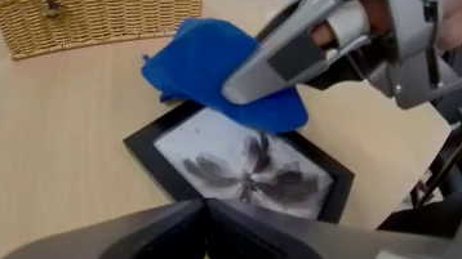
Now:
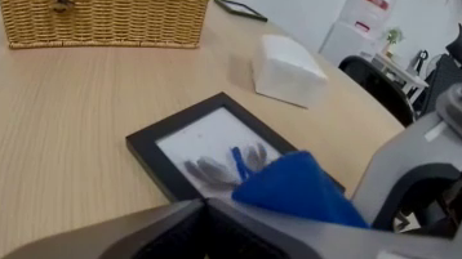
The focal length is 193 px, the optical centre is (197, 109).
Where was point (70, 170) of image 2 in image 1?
[76, 176]
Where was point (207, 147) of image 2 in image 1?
[205, 142]
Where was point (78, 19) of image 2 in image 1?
[73, 22]
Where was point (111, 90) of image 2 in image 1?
[111, 90]
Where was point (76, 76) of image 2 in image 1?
[77, 80]
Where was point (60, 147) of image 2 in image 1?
[65, 154]
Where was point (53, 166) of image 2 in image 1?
[61, 173]
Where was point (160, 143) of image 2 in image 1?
[157, 143]
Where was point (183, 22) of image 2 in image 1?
[181, 8]
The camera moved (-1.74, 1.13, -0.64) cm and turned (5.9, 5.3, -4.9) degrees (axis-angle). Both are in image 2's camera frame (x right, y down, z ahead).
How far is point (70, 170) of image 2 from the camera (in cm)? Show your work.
Match in image 1: (76, 176)
Lens distortion: too large to triangulate
Depth by eye ≈ 12.2 cm
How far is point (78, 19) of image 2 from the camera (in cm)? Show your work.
Match in image 1: (73, 22)
Lens distortion: too large to triangulate
Depth by eye ≈ 22.5 cm
